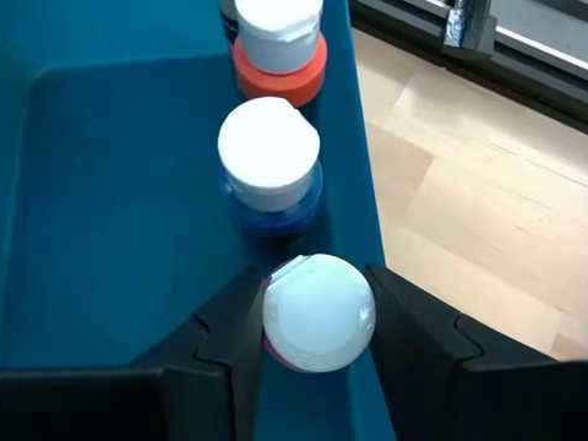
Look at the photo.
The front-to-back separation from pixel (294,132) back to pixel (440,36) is 11cm.
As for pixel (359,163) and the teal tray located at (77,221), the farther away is the teal tray located at (77,221).
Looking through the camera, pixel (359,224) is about 14cm away.
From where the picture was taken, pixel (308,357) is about 9cm away.
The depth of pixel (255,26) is 12cm.
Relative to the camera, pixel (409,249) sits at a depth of 20cm.
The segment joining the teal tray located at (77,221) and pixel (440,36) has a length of 22cm.
